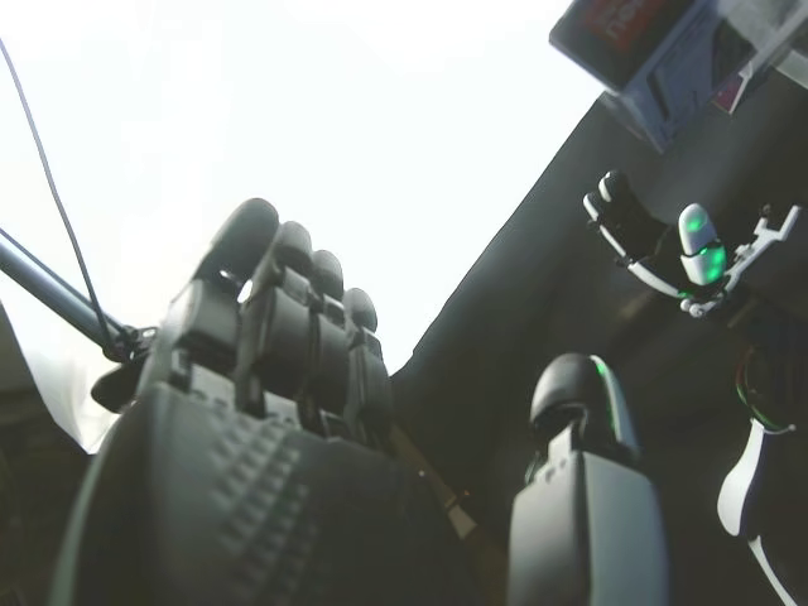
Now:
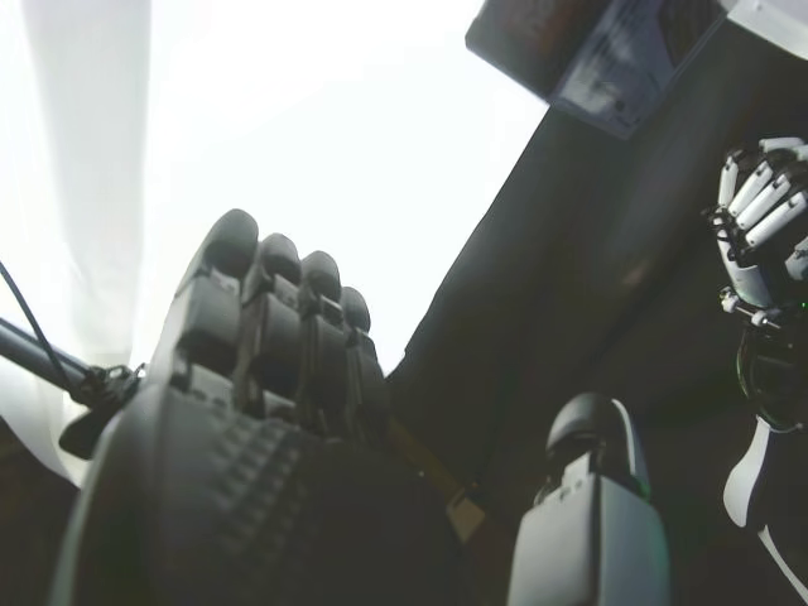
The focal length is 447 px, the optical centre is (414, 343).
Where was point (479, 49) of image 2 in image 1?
[562, 45]
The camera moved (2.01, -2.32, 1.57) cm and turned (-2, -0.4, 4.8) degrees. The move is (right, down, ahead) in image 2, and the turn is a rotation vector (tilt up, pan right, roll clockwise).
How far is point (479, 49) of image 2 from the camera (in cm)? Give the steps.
Same point in image 1: (562, 45)
Lens distortion: too large to triangulate
Depth ≈ 10.6 cm
